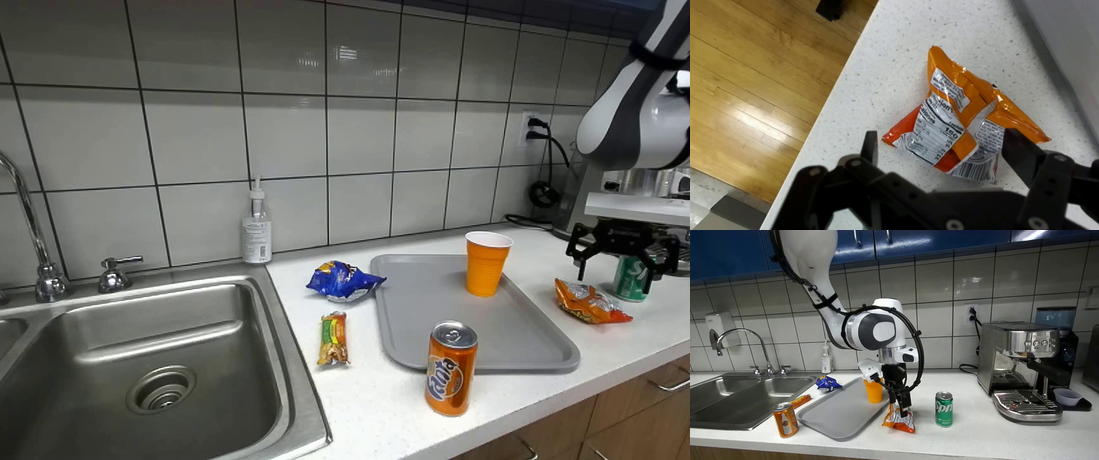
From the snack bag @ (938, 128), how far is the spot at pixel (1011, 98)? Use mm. 87
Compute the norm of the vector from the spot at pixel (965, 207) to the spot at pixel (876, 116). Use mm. 155
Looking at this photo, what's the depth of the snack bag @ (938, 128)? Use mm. 187
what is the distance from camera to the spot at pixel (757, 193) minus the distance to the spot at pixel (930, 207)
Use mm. 1298
